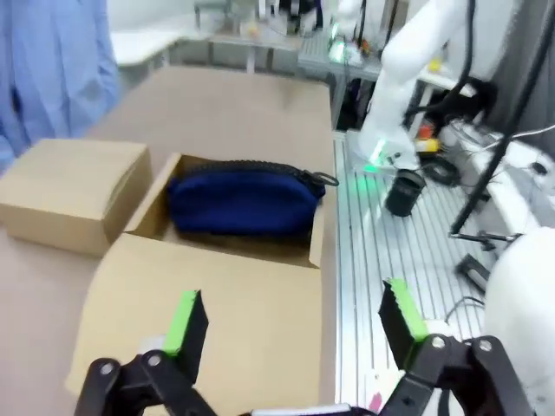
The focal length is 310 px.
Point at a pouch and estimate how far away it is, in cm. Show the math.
Pixel: (244, 199)
Edge pixels: (167, 193), (319, 202)
Size in the image = √((319 − 167)² + (202 − 193)²) = 152 px
Physical size ≈ 21.7 cm
Distance = focal length × physical size ÷ size in the image = 310 × 21.7 ÷ 152 = 44.3 cm
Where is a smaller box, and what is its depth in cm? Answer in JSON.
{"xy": [74, 196], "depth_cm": 37.4}
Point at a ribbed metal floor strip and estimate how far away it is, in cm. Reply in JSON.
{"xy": [381, 252], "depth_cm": 68.3}
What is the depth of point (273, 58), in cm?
263.3
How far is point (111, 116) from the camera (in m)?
0.71
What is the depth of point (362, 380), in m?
0.47
